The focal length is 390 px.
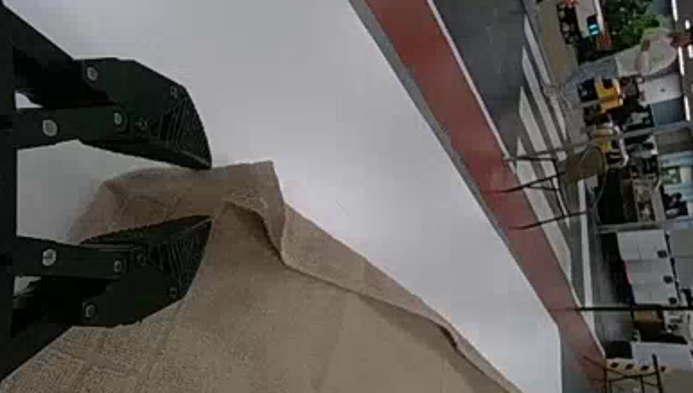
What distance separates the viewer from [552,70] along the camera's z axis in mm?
6521

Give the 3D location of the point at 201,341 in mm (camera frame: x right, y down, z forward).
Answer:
(-90, 91, 242)

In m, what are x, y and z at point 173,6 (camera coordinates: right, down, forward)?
(-0.119, -0.131, 0.263)

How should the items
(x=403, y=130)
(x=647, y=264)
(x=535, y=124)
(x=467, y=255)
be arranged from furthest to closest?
(x=647, y=264), (x=535, y=124), (x=467, y=255), (x=403, y=130)

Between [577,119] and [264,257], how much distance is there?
348.29 inches

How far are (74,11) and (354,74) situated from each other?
26.7 centimetres

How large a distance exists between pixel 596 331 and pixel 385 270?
22.799 feet

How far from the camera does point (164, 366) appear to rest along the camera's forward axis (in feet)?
0.723

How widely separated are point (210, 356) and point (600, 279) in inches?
324.25

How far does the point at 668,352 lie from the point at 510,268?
293.58 inches

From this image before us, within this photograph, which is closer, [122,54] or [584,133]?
[122,54]

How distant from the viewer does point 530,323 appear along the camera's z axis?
2.483 feet

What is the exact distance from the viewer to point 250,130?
0.299 metres

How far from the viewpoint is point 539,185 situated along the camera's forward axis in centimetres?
428.2

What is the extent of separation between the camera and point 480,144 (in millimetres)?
3162

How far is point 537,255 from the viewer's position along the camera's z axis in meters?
3.967

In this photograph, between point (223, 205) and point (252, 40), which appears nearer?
point (223, 205)

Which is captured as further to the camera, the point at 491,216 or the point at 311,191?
the point at 491,216

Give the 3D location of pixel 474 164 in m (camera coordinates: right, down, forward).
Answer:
(0.986, -0.249, 2.991)

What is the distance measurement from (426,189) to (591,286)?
6.969 meters

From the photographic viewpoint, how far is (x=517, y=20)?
17.348ft

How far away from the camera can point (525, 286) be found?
0.771 metres

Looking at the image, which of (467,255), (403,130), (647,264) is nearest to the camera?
(403,130)
